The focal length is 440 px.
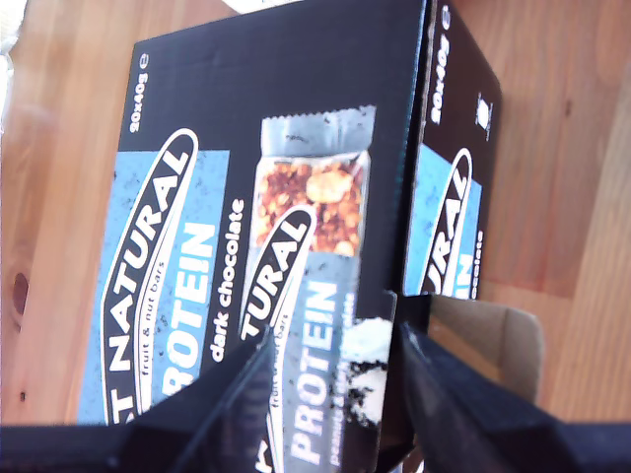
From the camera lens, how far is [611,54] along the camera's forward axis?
0.587 feet

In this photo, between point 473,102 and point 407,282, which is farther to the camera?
point 473,102

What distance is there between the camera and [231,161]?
0.520ft

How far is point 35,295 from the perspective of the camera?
39.6 centimetres

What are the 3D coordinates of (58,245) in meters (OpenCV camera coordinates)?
(-0.224, 0.003, 0.382)

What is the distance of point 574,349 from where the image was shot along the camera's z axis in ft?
0.580

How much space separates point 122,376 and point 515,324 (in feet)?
0.489

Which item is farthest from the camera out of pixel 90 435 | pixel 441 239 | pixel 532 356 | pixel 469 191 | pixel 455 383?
pixel 469 191

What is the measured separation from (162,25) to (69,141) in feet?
0.444

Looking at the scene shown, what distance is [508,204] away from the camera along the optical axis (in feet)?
0.638

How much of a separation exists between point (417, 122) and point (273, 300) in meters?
0.070

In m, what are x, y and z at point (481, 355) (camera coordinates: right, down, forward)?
(0.046, 0.032, 0.128)

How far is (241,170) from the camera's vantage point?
0.155 metres

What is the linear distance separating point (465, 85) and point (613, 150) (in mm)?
71

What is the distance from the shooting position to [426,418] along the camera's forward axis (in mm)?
107

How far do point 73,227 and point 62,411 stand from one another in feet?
0.489

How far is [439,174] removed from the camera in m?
0.140

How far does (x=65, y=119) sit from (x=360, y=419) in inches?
15.38

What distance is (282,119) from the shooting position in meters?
0.148

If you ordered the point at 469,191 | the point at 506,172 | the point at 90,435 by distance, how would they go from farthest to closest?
the point at 506,172
the point at 469,191
the point at 90,435

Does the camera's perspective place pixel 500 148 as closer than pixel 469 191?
No

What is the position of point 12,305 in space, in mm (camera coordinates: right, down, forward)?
(-288, 59, 416)

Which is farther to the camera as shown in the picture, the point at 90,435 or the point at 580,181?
the point at 580,181
